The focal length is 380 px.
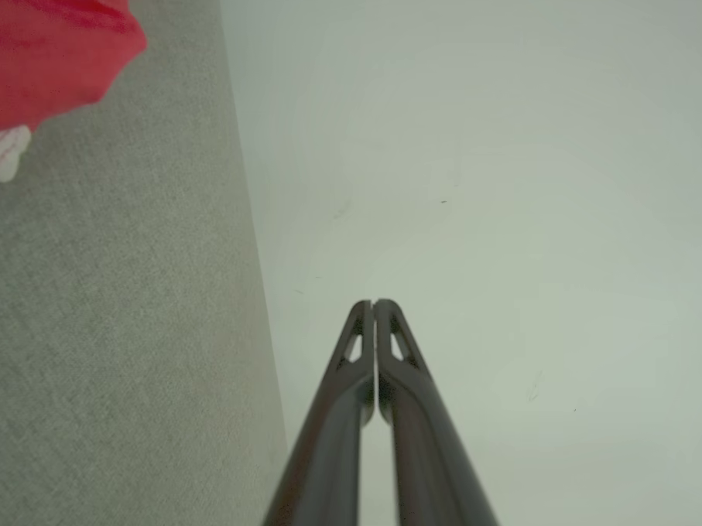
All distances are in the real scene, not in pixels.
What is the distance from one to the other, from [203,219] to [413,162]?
36.9 centimetres

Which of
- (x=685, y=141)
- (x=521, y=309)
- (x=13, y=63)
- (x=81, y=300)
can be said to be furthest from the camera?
(x=521, y=309)

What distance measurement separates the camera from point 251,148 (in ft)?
1.823

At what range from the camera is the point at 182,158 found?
227mm

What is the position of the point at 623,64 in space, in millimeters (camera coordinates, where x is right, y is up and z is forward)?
(349, 255, 461)

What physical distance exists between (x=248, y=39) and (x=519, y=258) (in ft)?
1.692

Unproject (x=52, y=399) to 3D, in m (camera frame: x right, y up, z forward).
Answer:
(-0.111, -0.051, 0.141)

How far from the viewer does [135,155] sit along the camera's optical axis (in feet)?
0.600

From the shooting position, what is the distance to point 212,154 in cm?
27.1

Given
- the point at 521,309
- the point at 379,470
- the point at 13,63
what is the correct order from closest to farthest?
the point at 13,63, the point at 521,309, the point at 379,470

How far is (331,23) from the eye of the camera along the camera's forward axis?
18.40 inches

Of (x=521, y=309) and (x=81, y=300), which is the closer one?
(x=81, y=300)

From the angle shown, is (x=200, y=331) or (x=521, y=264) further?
(x=521, y=264)

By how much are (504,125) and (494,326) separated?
1.173ft

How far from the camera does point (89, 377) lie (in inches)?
6.22

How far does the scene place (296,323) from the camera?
72.3 centimetres

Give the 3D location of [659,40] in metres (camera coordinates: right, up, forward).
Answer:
(0.386, 0.279, 0.441)

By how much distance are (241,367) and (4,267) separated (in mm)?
238

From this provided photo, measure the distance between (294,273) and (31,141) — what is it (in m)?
0.540

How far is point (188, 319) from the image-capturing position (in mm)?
236

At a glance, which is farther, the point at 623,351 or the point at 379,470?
the point at 379,470

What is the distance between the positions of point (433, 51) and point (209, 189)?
0.365 meters

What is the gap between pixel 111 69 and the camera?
0.102 m
